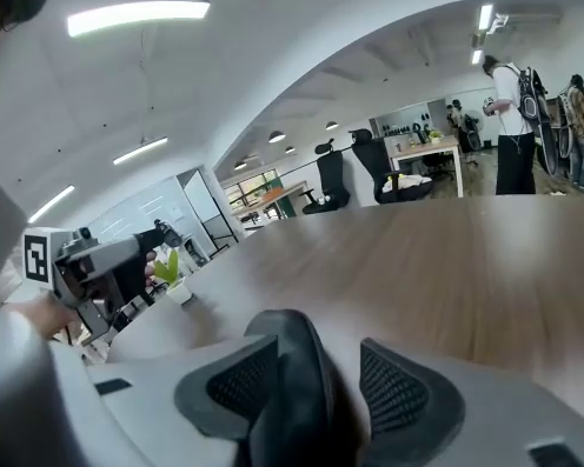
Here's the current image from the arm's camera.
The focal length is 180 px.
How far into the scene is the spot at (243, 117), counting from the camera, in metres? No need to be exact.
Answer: 3.18 m.
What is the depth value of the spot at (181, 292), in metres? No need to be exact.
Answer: 0.41 m.
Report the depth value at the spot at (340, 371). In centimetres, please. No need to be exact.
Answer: 13 cm.
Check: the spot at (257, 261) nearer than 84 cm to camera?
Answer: Yes.
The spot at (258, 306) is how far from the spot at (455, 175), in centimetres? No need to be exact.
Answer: 400 cm.
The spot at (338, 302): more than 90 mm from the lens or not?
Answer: Yes.
